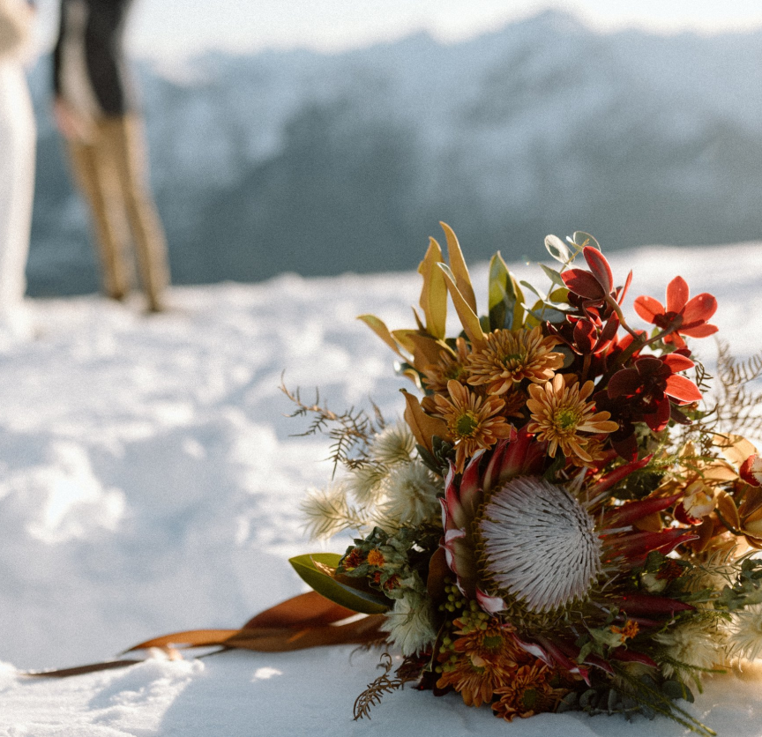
* **range to the white king protea:** 69.9 centimetres
* **range to the green magnolia leaf @ (335, 585):** 76.9 centimetres
* **range to the rust-colored ribbon:** 90.2 centimetres
